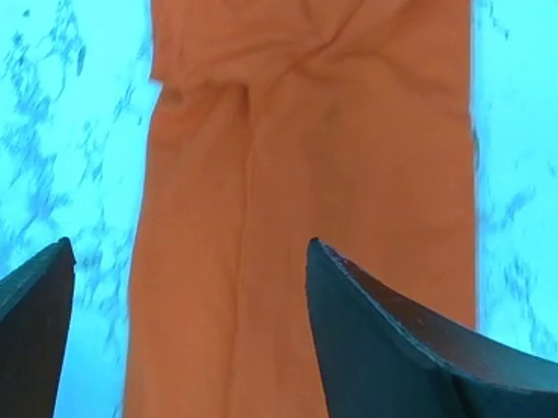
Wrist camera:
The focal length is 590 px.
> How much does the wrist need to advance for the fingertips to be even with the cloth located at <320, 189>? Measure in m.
approx. 0.127 m
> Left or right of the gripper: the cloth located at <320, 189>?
right
